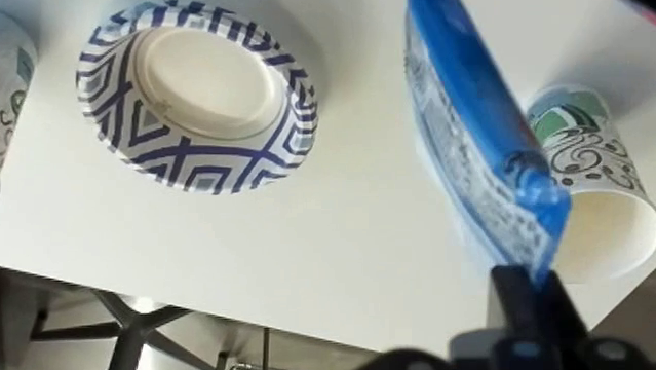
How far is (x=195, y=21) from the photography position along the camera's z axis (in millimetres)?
443

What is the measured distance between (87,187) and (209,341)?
5.421ft

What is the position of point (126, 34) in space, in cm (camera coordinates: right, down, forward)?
(-11.6, -8.6, 45.5)

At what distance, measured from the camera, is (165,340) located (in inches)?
81.45

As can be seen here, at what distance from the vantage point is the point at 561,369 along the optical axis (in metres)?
0.12

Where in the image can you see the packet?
(476, 104)

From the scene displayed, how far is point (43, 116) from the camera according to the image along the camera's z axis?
0.56 meters

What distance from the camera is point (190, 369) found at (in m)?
2.27

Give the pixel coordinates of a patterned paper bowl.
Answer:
(256, 145)

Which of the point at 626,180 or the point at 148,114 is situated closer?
the point at 626,180

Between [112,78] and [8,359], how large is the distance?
7.041 ft

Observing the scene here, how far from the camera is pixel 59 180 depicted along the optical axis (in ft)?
2.01

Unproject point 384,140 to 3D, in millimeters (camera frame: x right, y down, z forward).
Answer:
(42, -32, 550)

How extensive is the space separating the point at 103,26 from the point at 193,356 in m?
1.83

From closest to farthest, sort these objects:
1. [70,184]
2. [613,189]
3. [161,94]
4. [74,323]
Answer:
1. [613,189]
2. [161,94]
3. [70,184]
4. [74,323]

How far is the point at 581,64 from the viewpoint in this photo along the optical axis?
1.597ft

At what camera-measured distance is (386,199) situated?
1.948ft

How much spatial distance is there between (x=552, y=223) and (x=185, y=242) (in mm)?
534

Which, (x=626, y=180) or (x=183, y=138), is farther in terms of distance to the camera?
(x=183, y=138)
